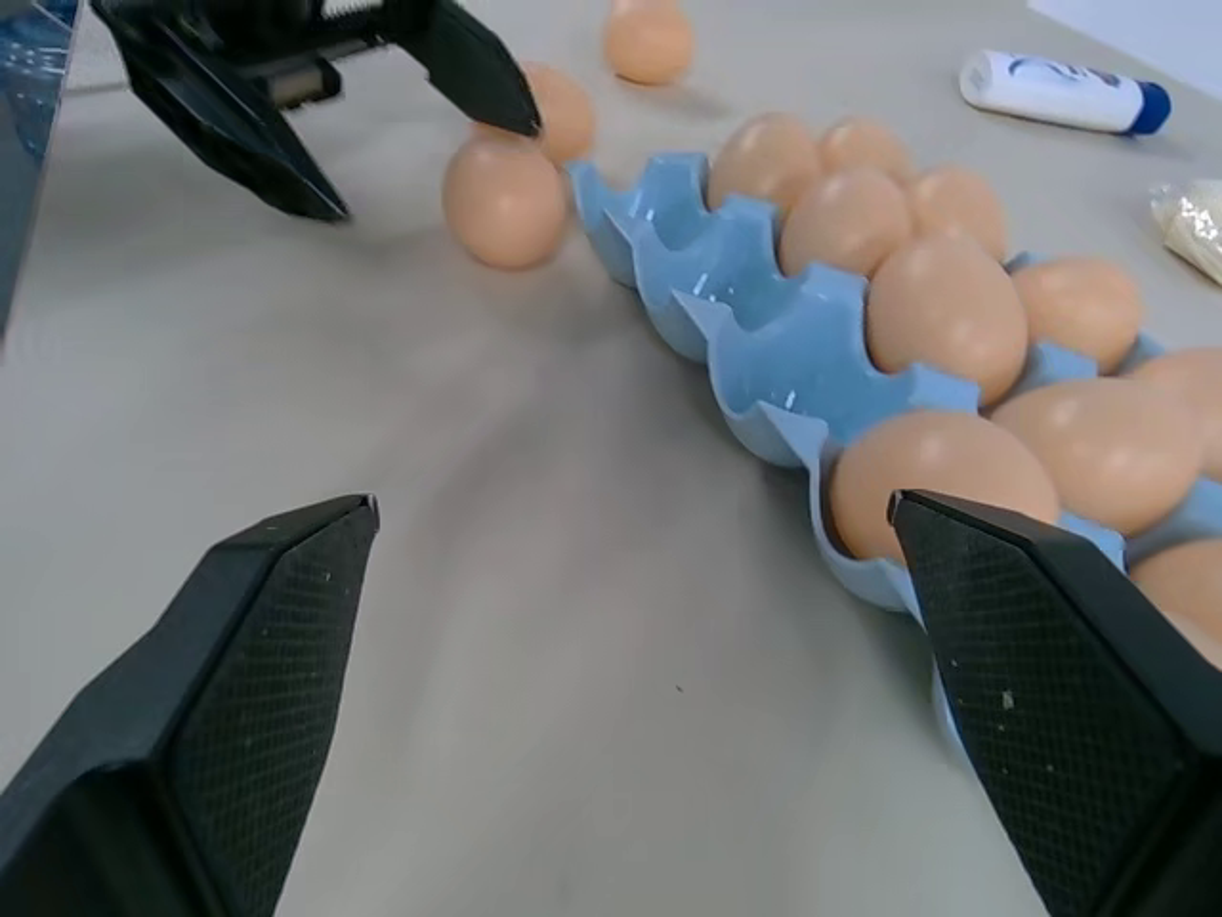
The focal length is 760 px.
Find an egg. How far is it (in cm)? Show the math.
Position in the image: (1117, 444)
Opposite edges: (1064, 382), (1169, 508)
Apparent size = √((1169 − 1064)² + (508 − 382)²) = 164 px
Physical size ≈ 3.8 cm
Depth = focal length × physical size / apparent size = 760 × 3.8 / 164 = 17.6 cm
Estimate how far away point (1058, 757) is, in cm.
6.8
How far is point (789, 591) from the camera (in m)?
0.184
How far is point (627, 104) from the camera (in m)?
0.391
